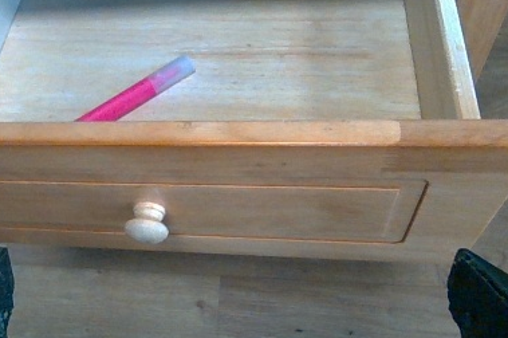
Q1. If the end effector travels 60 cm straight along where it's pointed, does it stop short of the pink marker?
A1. nope

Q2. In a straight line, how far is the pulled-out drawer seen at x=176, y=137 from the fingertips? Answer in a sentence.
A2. The Euclidean distance from the gripper fingertips to the pulled-out drawer is 14.7 cm.

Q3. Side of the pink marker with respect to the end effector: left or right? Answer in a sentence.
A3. In this image, the pink marker sits on the gripper's left.

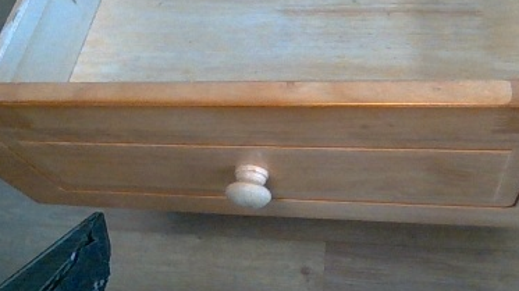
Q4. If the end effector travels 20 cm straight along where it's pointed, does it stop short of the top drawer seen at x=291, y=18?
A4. yep

